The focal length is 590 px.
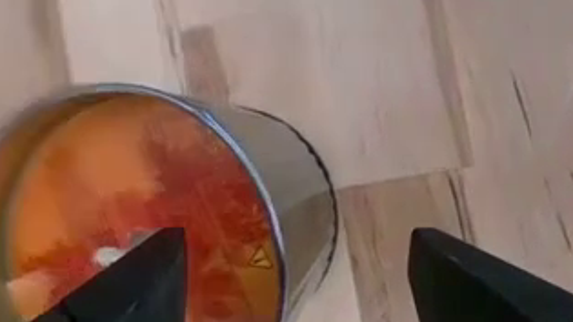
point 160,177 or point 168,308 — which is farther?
point 160,177

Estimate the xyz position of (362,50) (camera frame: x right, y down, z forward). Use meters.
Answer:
(0.025, -0.036, 0.194)

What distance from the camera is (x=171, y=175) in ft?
0.411

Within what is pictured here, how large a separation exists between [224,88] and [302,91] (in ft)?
0.089

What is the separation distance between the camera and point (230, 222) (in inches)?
4.96

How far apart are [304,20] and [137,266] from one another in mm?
131

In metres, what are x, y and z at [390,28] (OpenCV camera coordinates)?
(0.033, -0.043, 0.192)

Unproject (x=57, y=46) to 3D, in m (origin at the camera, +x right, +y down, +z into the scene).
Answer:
(-0.085, -0.043, 0.214)

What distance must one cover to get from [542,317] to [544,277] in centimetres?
12.5

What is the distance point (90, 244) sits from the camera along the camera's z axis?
5.21 inches

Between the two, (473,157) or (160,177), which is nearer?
(160,177)

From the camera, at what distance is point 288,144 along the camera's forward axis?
0.172 m

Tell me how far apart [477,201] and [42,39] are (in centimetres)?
16.4

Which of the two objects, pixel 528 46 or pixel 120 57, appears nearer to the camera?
pixel 528 46

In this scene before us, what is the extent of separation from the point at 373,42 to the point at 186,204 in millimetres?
96

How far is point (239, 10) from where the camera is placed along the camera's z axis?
0.659 feet

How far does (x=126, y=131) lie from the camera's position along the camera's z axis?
0.406 feet

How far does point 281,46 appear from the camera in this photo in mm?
199

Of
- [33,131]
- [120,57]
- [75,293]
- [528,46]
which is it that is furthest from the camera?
[120,57]

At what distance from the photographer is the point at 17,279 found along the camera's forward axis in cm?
13.4

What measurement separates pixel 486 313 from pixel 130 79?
0.161 m

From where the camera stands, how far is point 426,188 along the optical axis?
191 millimetres

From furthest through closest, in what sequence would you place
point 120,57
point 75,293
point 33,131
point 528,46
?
point 120,57 → point 528,46 → point 33,131 → point 75,293
